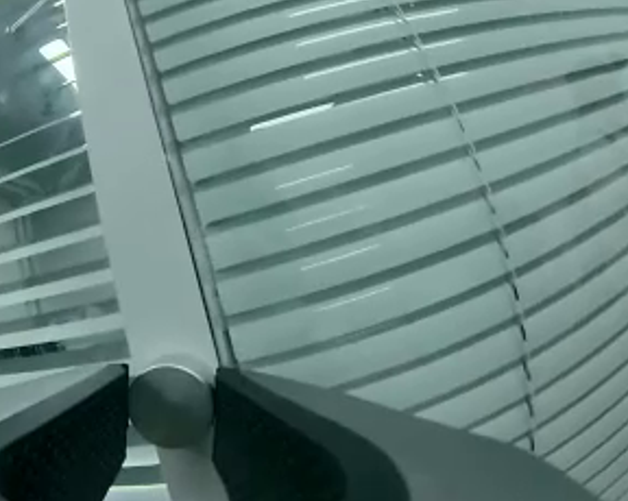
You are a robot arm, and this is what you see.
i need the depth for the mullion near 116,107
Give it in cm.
Depth: 11.0 centimeters.

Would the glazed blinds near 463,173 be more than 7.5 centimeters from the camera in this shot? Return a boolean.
True

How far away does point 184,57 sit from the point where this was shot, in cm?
Roughly 14.3 centimeters.

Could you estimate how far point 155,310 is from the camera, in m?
The depth is 0.113 meters.

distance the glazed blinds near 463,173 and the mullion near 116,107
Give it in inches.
Straight line: 6.5 inches.

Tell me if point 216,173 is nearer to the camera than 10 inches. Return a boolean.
True

